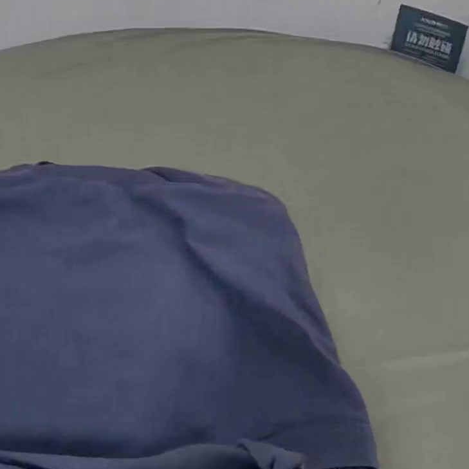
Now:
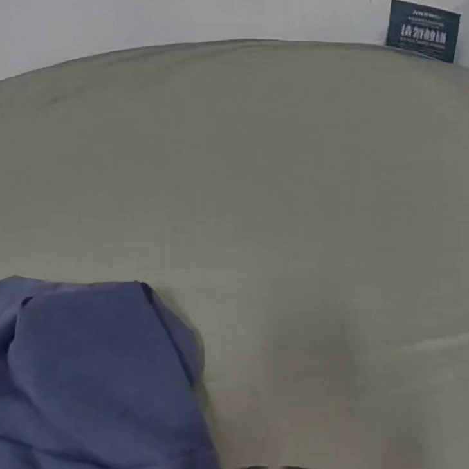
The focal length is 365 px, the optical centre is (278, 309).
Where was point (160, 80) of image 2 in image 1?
[161, 64]
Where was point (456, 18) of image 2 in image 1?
[463, 29]
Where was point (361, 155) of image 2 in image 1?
[363, 158]
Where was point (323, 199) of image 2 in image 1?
[322, 200]
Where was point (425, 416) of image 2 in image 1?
[416, 434]
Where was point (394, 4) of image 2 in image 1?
[402, 10]
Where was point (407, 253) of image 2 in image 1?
[405, 263]
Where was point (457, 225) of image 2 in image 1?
[456, 238]
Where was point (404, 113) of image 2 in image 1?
[407, 120]
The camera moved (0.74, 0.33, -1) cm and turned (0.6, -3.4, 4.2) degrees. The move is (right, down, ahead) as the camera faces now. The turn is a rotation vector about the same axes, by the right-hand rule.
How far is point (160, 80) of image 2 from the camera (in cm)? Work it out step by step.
Match in image 1: (161, 64)
Lens distortion: too large to triangulate
Depth ≈ 45.4 cm
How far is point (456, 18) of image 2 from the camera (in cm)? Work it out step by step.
Match in image 1: (463, 29)
Lens distortion: too large to triangulate
Depth ≈ 61.3 cm
